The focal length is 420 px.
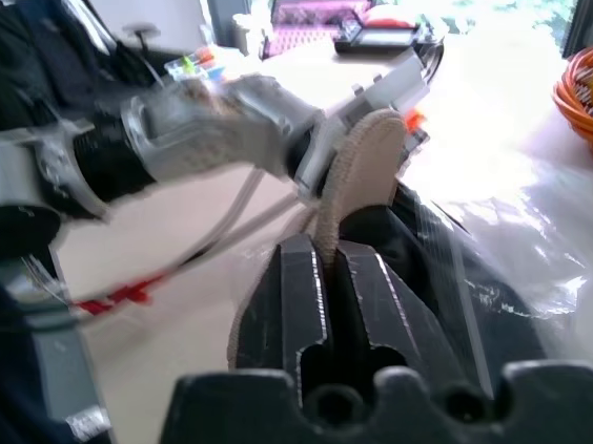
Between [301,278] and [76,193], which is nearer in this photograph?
[301,278]

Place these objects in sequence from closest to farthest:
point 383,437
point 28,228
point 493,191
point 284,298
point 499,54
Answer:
1. point 383,437
2. point 284,298
3. point 28,228
4. point 493,191
5. point 499,54

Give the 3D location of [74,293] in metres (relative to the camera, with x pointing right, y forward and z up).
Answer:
(-0.211, 0.385, -0.068)

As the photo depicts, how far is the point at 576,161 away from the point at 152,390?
48.0 centimetres

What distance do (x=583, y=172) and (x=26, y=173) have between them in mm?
505

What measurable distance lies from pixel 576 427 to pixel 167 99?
11.31 inches

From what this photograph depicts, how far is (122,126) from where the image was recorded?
28.3cm

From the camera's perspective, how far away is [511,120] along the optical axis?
0.554m

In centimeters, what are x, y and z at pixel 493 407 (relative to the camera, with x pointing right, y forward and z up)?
(2.8, 5.8, -2.6)

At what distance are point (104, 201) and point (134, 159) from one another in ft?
0.132

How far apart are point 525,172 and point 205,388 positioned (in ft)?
1.550

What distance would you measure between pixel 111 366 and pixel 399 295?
1.013ft

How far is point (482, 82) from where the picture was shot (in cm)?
67.4

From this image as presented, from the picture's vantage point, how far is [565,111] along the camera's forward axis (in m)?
0.420

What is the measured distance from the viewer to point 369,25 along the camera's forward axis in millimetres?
839

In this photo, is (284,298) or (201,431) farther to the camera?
(284,298)

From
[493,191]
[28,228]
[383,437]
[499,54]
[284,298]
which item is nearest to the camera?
[383,437]

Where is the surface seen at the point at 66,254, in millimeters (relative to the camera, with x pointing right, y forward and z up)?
(-245, 433, -35)

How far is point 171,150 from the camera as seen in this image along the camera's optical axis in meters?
0.283

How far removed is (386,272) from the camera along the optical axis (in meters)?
0.081

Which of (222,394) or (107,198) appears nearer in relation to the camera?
(222,394)

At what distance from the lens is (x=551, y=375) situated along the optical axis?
2.27 inches

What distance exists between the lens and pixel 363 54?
85.4 cm
